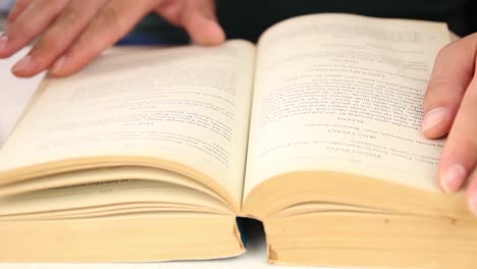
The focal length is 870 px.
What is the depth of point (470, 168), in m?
0.440
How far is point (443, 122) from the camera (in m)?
0.467
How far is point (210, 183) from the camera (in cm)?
46.0
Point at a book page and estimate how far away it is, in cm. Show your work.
Pixel: (345, 98)
Edge pixels: (253, 116), (426, 84)
Span in pixels = √((426 - 253)² + (116 - 84)²) = 176 px
Physical span ≈ 10.3 cm
Distance = focal length × physical span / span in pixels = 870 × 10.3 / 176 = 50.9 cm
